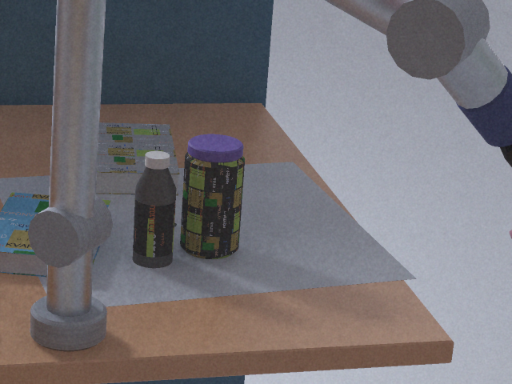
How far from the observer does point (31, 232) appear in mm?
1469

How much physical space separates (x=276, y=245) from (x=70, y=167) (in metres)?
0.446

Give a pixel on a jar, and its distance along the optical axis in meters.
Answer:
(212, 196), 1.718 meters

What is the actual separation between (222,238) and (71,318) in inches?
11.85

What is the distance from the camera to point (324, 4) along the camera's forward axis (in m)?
6.378

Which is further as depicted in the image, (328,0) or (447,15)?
(328,0)

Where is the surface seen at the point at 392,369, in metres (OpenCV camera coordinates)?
(0.305, 0.397, 3.101)

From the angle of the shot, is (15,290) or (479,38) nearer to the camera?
(479,38)

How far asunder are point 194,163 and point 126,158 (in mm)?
295

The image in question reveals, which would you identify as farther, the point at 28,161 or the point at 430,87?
the point at 430,87

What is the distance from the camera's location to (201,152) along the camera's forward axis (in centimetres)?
170.5

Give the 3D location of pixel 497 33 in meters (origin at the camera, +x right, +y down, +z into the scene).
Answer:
(1.062, -0.699, 6.096)

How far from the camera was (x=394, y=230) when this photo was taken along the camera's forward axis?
3872 mm

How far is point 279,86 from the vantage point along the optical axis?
5.094 metres

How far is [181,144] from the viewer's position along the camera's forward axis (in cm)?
215.9

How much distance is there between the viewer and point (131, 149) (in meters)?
2.023

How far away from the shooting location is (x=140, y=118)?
7.435 ft

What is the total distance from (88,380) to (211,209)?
12.60 inches
